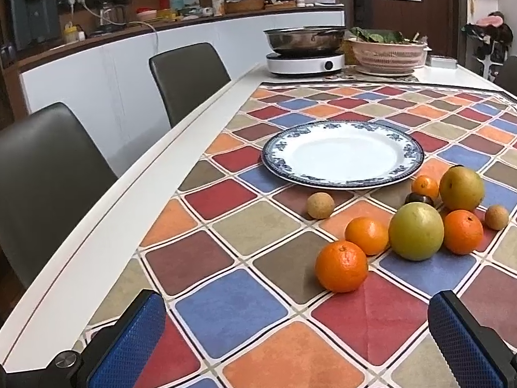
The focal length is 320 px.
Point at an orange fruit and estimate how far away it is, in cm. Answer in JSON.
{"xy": [342, 267], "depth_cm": 22.2}
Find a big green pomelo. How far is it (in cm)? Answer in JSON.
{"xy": [417, 227], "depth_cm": 24.1}
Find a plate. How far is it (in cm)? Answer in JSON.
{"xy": [333, 155], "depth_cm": 43.1}
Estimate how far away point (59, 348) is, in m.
0.187
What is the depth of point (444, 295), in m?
0.097
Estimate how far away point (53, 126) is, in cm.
62.5
